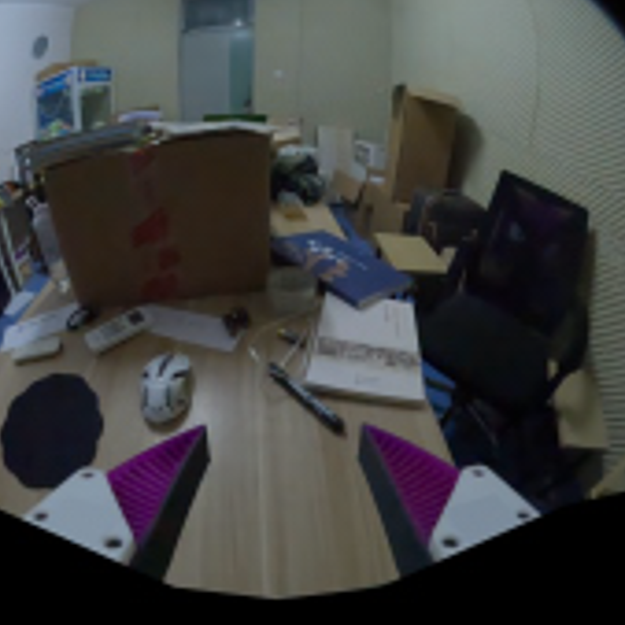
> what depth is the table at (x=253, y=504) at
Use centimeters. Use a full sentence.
Measured from the camera, the table at (x=253, y=504) is 30.8 cm away.
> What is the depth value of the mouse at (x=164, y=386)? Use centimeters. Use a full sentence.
The depth of the mouse at (x=164, y=386) is 38.1 cm.
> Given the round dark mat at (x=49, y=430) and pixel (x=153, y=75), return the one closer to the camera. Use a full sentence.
Comparing how far the round dark mat at (x=49, y=430) and pixel (x=153, y=75) are from the camera, the nearer is the round dark mat at (x=49, y=430).
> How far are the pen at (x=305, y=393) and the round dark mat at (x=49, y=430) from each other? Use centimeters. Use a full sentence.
The Euclidean distance from the pen at (x=305, y=393) to the round dark mat at (x=49, y=430) measures 38.2 cm.
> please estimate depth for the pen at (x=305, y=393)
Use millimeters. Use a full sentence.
From the lens, the pen at (x=305, y=393) is about 427 mm away.
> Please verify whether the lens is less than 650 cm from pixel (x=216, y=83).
yes
